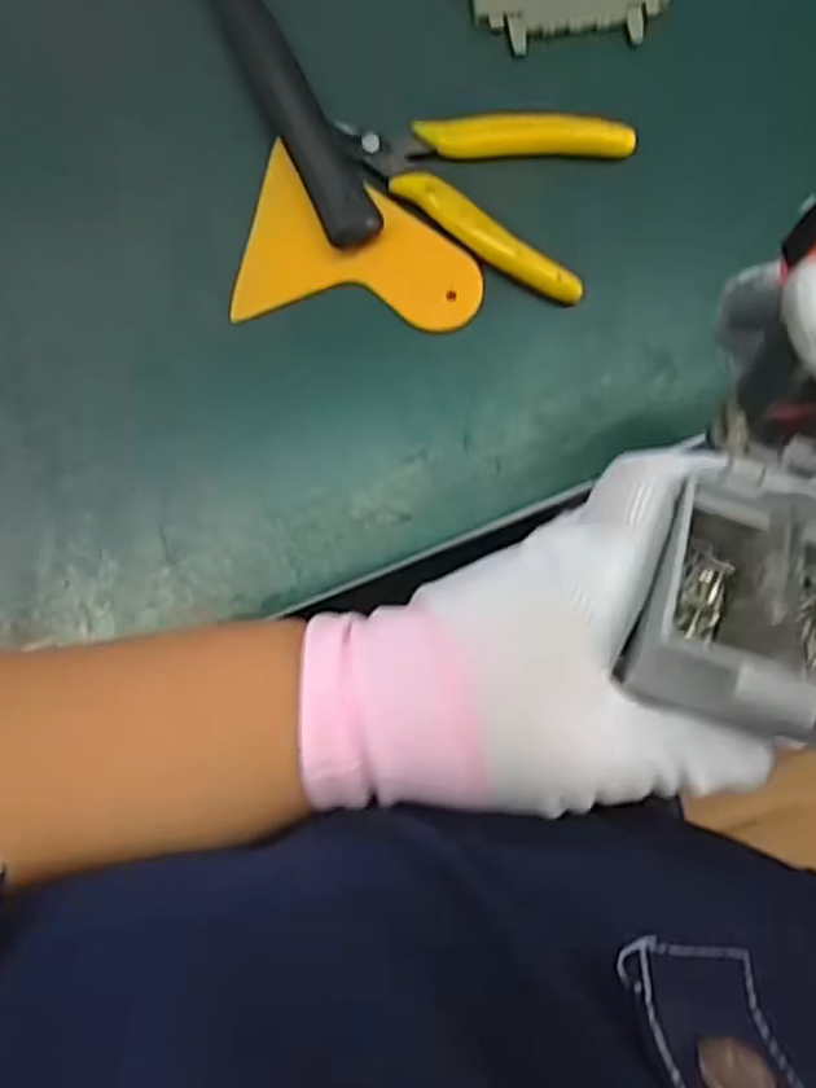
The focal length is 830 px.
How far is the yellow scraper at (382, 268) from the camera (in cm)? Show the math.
Opposite edges: (234, 285), (484, 284)
Real size ≈ 10.5 cm
Size in the image = √((484 - 234)² + (285 - 284)²) = 250 px
Distance = focal length × real size / size in the image = 830 × 10.5 / 250 = 34.9 cm
